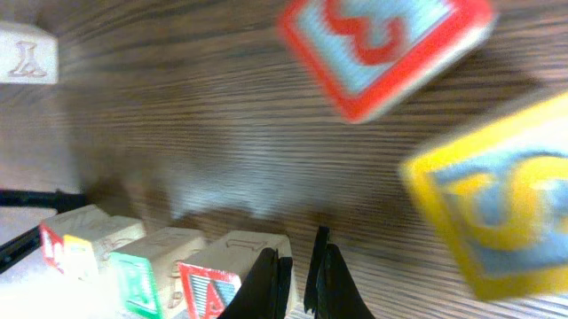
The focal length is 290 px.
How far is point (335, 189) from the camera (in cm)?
10.1
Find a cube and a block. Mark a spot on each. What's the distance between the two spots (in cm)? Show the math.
Cube: at (28, 44), depth ≈ 17.0 cm
Block: at (214, 270), depth ≈ 9.9 cm
Difference in the image plane ≈ 16.6 cm
Depth difference = 17.0 - 9.9 = 7.1 cm
Straight-line distance = sqrt(difference in the image plane^2 + depth difference^2) = sqrt(16.6^2 + 7.1^2) = 18.1 cm
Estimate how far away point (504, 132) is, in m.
0.05
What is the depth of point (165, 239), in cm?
13.7
